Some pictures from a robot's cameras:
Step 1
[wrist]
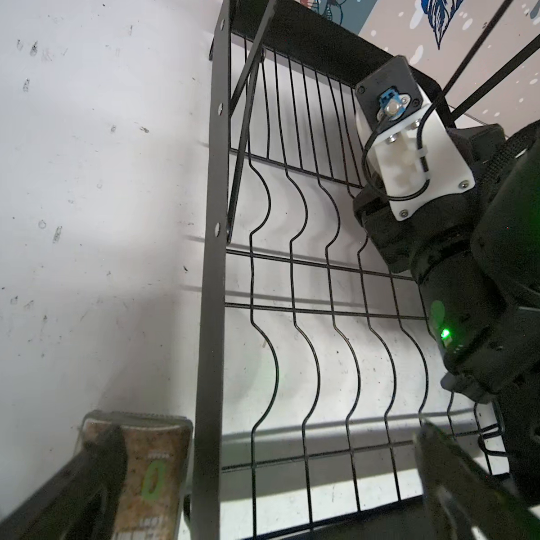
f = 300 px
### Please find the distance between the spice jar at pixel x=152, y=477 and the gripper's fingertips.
75 mm

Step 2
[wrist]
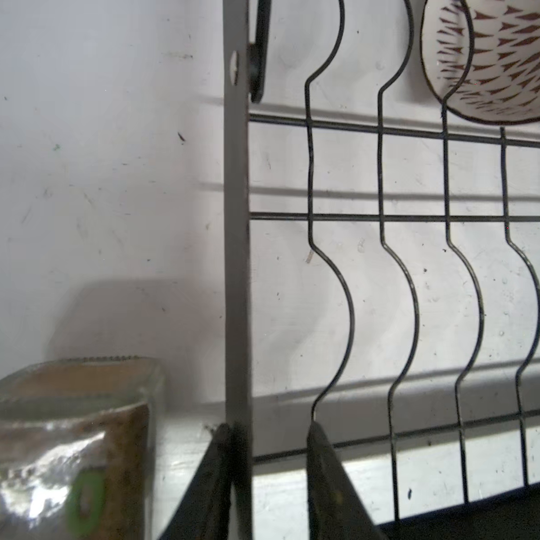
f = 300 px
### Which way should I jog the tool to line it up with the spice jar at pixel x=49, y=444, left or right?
left

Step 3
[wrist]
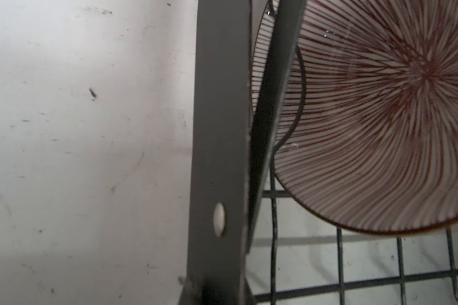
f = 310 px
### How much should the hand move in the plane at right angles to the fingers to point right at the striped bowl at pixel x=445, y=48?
86 mm to the right, then 56 mm up

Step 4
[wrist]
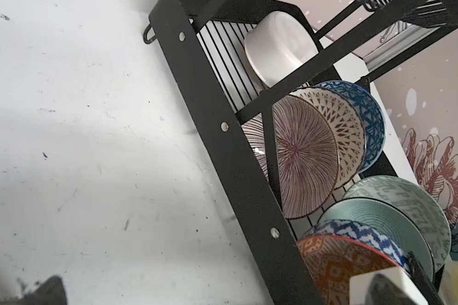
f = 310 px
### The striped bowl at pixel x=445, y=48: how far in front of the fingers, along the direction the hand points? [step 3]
50 mm

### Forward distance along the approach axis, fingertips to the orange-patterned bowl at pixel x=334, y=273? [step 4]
109 mm

